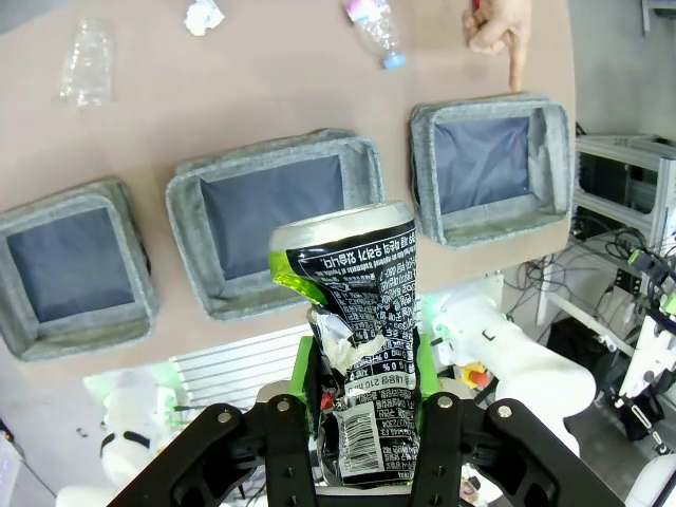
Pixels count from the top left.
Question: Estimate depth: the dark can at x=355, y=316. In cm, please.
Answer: approximately 11.8 cm

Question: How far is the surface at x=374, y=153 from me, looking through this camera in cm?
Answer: approximately 50.1 cm

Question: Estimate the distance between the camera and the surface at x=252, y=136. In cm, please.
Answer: approximately 51.9 cm

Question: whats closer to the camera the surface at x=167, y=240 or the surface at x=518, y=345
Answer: the surface at x=167, y=240

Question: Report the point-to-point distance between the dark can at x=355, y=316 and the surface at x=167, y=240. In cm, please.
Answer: approximately 49.8 cm

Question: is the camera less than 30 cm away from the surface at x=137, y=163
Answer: no

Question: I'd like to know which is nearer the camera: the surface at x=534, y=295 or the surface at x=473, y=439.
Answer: the surface at x=473, y=439

